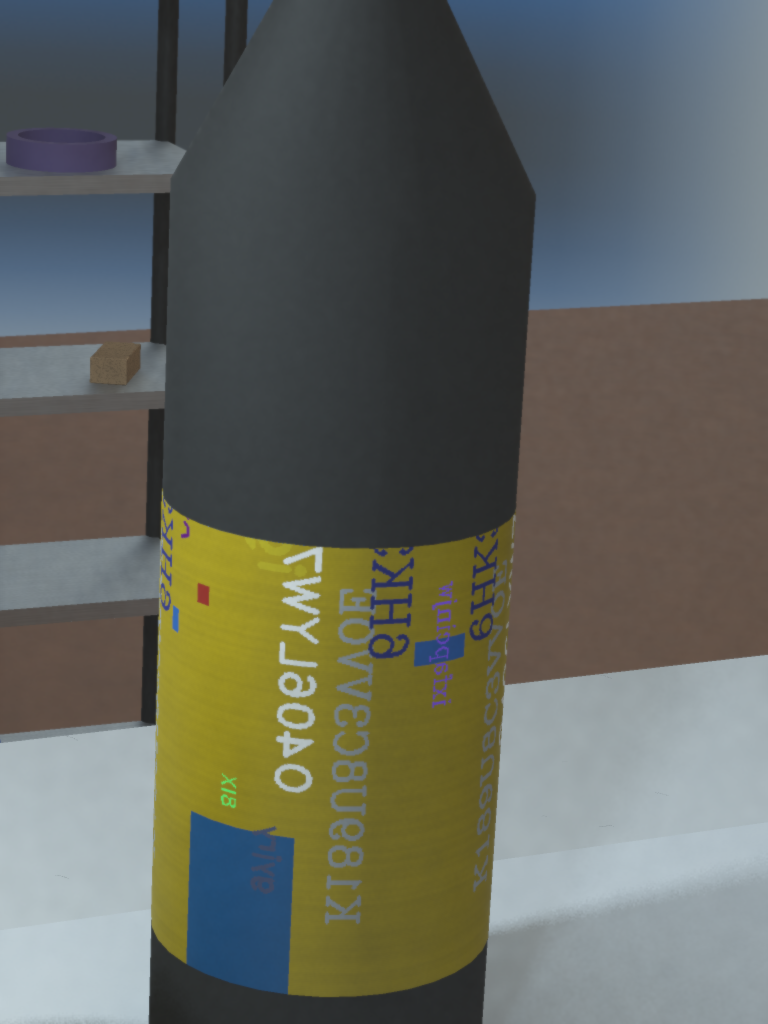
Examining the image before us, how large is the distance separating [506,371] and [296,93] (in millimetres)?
83

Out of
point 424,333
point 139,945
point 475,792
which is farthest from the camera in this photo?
point 139,945

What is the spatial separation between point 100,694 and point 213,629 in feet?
8.806

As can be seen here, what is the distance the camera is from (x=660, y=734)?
37.41 inches

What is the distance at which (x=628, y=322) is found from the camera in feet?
18.276

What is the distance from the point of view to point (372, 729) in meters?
0.634

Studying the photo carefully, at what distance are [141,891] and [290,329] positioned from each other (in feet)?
0.835

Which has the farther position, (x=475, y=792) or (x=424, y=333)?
(x=475, y=792)

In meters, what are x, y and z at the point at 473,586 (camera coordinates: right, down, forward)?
(0.021, 0.018, 0.638)

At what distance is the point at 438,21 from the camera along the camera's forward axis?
617 mm

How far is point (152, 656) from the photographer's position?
2.612m

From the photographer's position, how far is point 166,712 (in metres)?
0.659

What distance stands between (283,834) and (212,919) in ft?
0.107

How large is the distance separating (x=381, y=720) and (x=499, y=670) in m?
0.040

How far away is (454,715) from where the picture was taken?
0.644 m

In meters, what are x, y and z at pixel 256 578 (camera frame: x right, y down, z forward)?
(-0.030, 0.016, 0.626)

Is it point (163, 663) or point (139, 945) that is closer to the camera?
point (163, 663)

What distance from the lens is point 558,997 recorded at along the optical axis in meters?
0.746

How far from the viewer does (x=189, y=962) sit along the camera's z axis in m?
0.664

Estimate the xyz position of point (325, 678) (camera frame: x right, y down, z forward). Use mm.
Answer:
(-14, 39, 629)

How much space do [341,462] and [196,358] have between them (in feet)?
0.143

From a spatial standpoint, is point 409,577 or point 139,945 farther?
point 139,945

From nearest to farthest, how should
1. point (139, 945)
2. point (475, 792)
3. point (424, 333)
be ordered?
point (424, 333), point (475, 792), point (139, 945)
